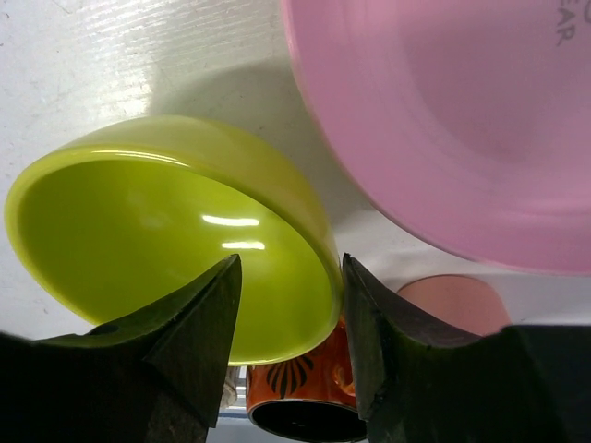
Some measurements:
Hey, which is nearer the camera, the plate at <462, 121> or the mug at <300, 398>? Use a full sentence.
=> Of the plate at <462, 121> and the mug at <300, 398>, the lower depth value goes to the plate.
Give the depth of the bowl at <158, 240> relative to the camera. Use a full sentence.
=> Relative to the camera, the bowl at <158, 240> sits at a depth of 16.2 centimeters.
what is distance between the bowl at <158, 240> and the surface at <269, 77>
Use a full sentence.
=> The distance from the bowl at <158, 240> to the surface at <269, 77> is 8.6 centimeters.
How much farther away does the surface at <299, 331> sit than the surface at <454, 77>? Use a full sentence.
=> From the camera, the surface at <299, 331> is more distant than the surface at <454, 77> by 3.0 centimeters.
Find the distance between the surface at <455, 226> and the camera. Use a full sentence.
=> From the viewpoint of this photo, the surface at <455, 226> is 13.9 centimeters away.
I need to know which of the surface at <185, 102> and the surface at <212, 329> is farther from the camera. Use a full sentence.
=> Out of the surface at <185, 102> and the surface at <212, 329>, the one further from the camera is the surface at <185, 102>.
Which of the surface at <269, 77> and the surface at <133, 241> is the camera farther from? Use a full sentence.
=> Between the surface at <269, 77> and the surface at <133, 241>, the one lying at greater depth is the surface at <133, 241>.
